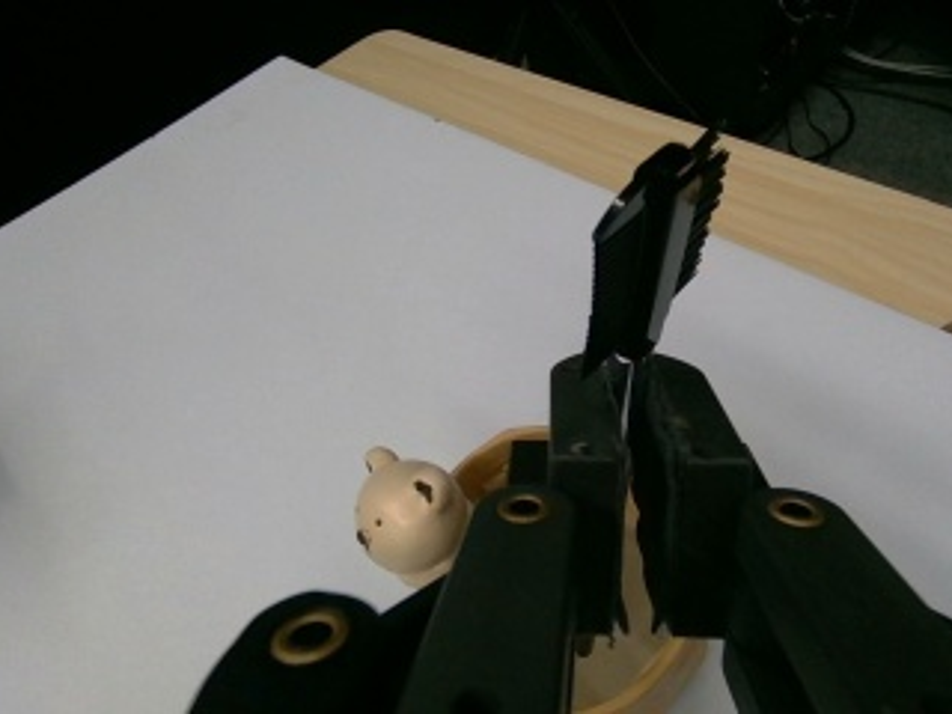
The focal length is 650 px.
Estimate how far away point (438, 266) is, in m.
0.341
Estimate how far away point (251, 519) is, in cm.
26.9
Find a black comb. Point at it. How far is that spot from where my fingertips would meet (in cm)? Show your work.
Where the fingertips would meet: at (606, 394), depth ≈ 11.2 cm
Black comb: at (650, 233), depth ≈ 8.5 cm
Forward = object depth - fingertip depth = 8.5 - 11.2 = -2.7 cm
Right of the fingertips ≈ 0.4 cm
Down from the fingertips ≈ -2.3 cm
Straight-line distance = √(forward² + right² + down²) = √((-2.7)² + 0.4² + (-2.3)²) = 3.6 cm
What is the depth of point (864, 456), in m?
0.237
